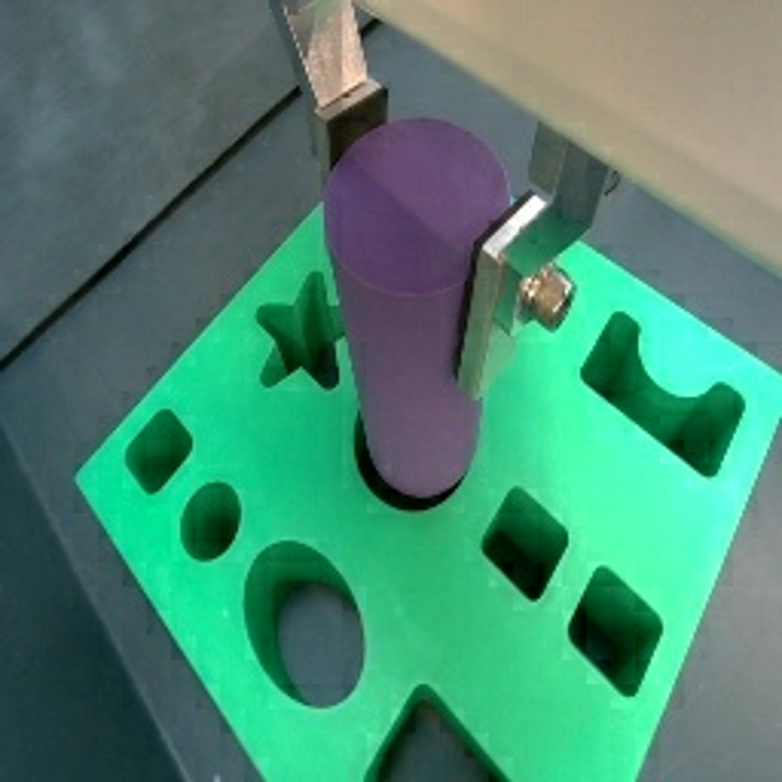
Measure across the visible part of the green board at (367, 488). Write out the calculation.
Real size ≈ 24.3 cm
Endpoints: (145, 399), (698, 620)
Size in pixels = √((698 - 145)² + (620 - 399)²) = 596 px
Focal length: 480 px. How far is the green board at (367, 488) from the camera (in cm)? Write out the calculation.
Depth = focal length × real size / size in pixels = 480 × 24.3 / 596 = 19.6 cm
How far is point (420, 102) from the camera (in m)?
0.376
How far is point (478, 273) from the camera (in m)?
0.111
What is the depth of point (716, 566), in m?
0.180
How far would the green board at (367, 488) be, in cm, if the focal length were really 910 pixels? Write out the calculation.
Depth = focal length × real size / size in pixels = 910 × 24.3 / 596 = 37.1 cm
